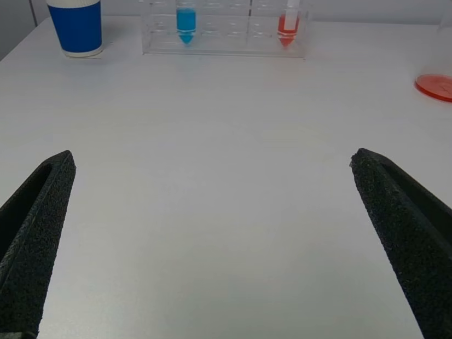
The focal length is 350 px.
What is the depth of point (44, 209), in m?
0.094
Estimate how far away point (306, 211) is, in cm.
29.0
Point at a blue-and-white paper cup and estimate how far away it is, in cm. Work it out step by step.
Location: (77, 15)
Edges: (50, 17), (101, 16)
Span in the image = √((101 − 50)² + (17 − 16)²) = 51 px
Actual span ≈ 6.7 cm
Distance = focal length × actual span / span in the image = 350 × 6.7 / 51 = 46.0 cm
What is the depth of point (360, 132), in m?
0.375
